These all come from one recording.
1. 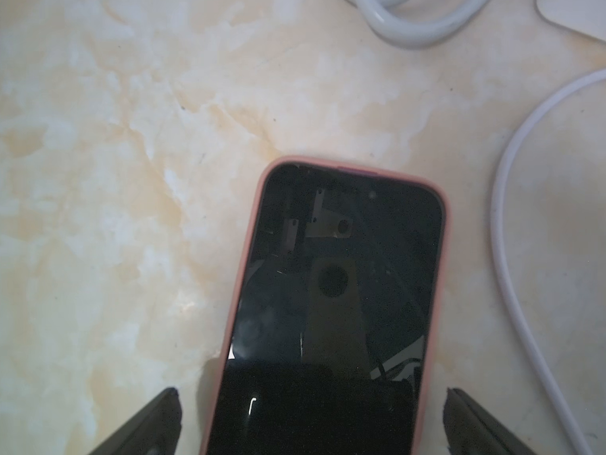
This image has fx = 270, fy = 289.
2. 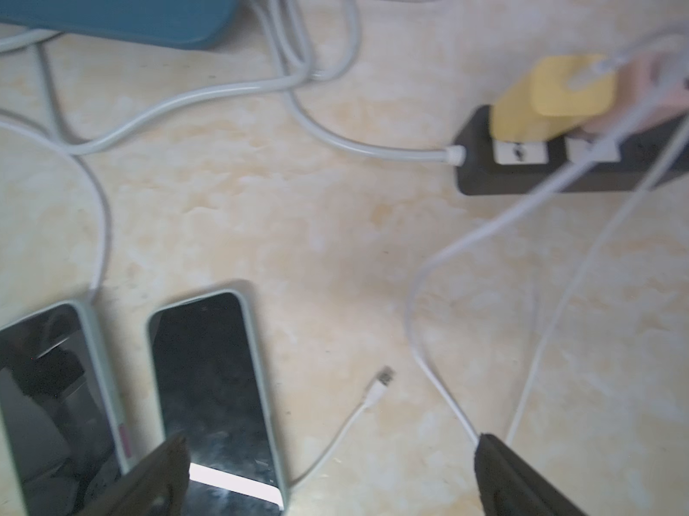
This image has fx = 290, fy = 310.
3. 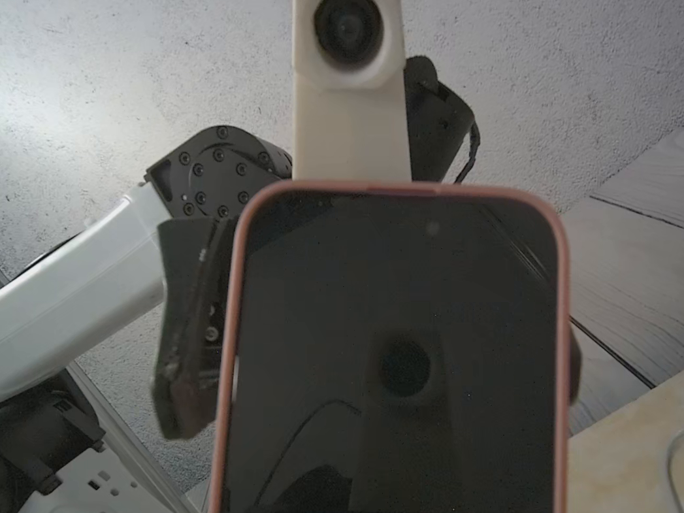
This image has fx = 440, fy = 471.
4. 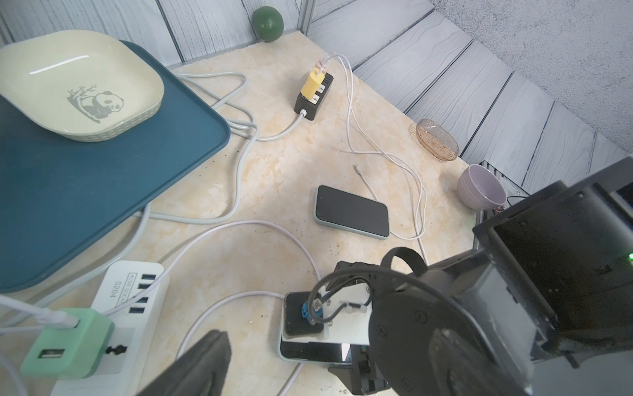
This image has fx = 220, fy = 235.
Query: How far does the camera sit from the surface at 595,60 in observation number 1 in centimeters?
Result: Approximately 11.1 centimeters
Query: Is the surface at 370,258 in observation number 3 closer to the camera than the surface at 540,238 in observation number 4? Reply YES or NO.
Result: YES
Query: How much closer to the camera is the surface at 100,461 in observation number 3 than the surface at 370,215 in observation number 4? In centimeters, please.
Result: 9.0 centimeters
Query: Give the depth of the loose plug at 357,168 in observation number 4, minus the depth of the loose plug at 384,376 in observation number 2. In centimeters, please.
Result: 26.1 centimeters
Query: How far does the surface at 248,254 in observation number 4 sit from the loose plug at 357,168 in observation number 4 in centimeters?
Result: Approximately 27.3 centimeters
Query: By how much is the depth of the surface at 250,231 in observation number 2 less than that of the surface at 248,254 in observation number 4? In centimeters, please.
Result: 8.9 centimeters
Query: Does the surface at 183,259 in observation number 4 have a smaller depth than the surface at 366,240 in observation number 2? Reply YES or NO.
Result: NO
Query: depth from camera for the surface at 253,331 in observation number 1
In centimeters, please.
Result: Approximately 10.2 centimeters
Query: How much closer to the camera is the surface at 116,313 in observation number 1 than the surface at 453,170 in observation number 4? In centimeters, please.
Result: 49.1 centimeters
